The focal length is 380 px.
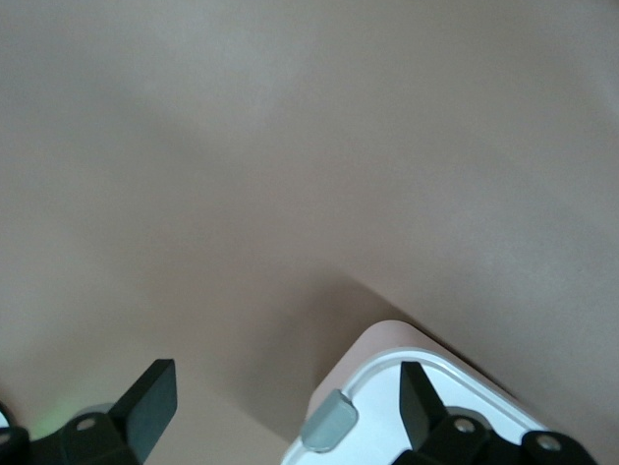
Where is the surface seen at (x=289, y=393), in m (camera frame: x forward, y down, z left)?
(0.529, 0.226, 0.028)

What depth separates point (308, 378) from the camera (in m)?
0.523

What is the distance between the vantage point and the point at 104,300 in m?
0.522

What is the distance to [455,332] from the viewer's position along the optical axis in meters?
0.496

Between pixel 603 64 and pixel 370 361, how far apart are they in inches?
16.57

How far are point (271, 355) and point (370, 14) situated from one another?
44.3 centimetres

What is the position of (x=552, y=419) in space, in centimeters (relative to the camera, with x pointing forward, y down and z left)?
(50.8, 25.4, -33.1)

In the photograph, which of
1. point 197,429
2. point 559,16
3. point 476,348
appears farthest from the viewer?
point 197,429

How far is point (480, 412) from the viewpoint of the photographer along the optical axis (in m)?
0.354

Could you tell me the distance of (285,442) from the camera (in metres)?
0.544

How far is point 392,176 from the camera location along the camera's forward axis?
1.528 feet

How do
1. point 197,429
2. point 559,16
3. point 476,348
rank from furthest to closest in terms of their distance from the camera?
point 197,429 → point 476,348 → point 559,16

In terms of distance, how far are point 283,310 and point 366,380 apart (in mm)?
181

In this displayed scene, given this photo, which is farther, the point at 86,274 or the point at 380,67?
the point at 86,274

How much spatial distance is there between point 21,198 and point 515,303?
2.171 ft

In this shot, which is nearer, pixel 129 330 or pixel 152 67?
pixel 152 67

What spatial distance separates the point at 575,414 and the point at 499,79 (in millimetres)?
450

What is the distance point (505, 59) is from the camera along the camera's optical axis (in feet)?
1.422

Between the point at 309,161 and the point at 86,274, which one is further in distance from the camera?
the point at 86,274

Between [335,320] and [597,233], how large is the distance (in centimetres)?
34.3

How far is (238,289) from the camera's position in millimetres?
506

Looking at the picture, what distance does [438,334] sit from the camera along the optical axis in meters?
0.498

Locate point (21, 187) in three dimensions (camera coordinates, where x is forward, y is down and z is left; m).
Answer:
(0.501, -0.060, 0.380)
